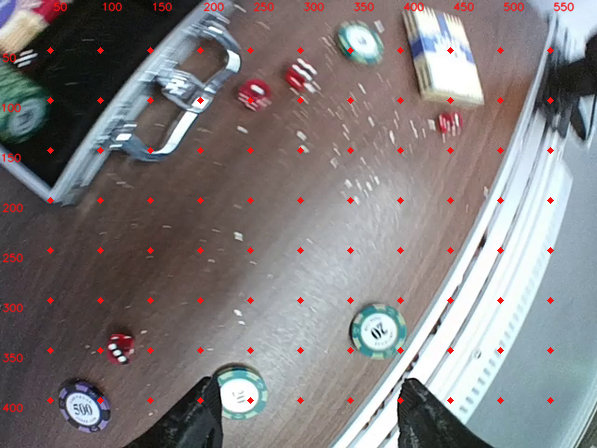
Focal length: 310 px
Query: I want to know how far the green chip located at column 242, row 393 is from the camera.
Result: Looks like 0.192 m.
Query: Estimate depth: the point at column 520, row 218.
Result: I'd say 0.283 m.
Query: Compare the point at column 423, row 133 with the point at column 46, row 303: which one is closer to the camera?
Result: The point at column 46, row 303 is nearer the lens.
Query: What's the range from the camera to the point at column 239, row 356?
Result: It's about 0.199 m away.
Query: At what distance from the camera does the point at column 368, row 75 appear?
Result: 0.234 m.
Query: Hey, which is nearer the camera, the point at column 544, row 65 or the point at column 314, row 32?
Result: It looks like the point at column 314, row 32 is nearer.
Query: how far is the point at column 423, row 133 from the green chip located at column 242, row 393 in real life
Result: It's about 0.248 m.
